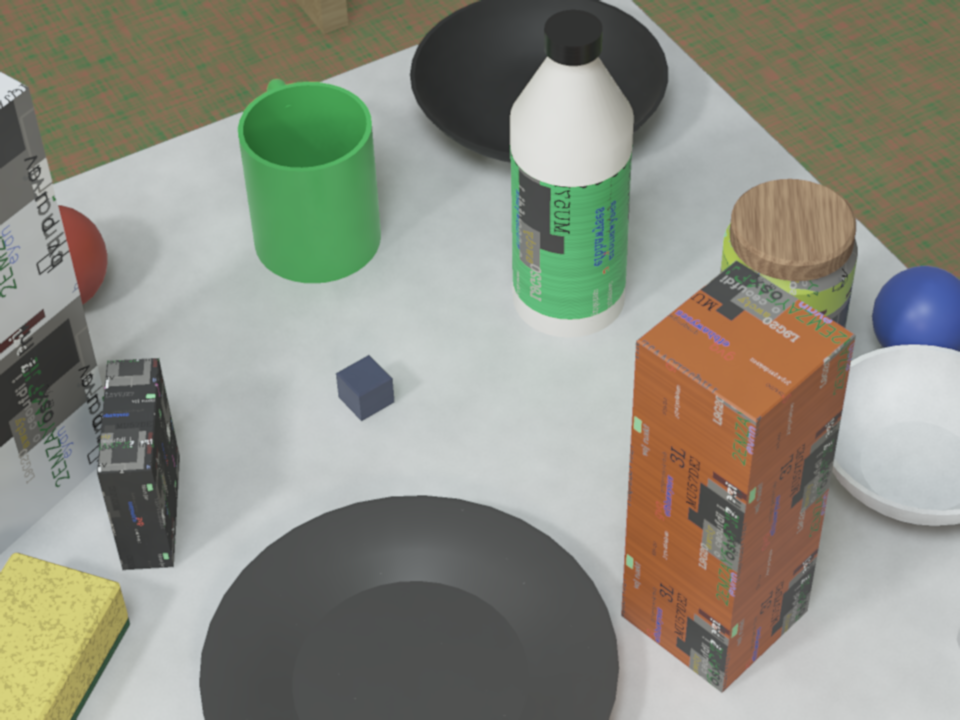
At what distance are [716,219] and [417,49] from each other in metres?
0.223

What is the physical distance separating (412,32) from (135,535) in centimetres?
179.8

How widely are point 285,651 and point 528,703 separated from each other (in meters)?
0.125

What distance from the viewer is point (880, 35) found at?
8.895 ft

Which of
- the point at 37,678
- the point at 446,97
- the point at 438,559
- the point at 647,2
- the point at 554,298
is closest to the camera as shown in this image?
the point at 37,678

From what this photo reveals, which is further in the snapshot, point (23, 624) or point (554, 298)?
point (554, 298)

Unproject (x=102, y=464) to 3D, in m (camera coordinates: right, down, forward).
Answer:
(-0.187, 0.052, 0.988)

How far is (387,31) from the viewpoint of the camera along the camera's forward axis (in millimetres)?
2740

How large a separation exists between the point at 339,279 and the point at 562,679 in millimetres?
313

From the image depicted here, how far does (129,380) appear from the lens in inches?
40.36

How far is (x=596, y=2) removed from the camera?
1300 mm

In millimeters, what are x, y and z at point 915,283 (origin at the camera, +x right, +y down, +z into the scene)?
(239, -42, 1096)

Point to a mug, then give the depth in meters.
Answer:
[316, 202], 1.135 meters

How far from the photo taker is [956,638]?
1.007 m

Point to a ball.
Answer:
[918,309]

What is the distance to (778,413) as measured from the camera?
0.846 meters

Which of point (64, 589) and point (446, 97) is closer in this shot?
point (64, 589)

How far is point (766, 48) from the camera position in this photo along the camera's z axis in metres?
2.698

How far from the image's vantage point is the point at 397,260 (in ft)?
3.921
